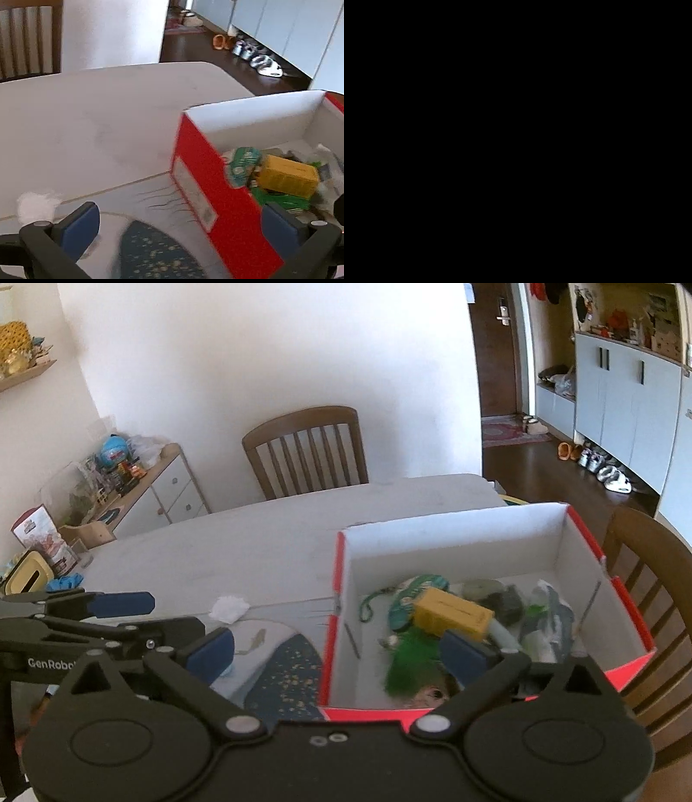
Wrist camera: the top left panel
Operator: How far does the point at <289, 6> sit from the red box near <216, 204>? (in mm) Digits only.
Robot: 2170
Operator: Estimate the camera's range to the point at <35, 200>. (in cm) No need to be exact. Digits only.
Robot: 33
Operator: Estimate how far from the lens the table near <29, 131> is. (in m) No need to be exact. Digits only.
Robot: 0.44
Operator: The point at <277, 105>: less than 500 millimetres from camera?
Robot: yes
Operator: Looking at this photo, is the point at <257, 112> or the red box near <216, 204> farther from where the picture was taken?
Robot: point at <257, 112>
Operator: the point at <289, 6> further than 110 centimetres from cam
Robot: yes
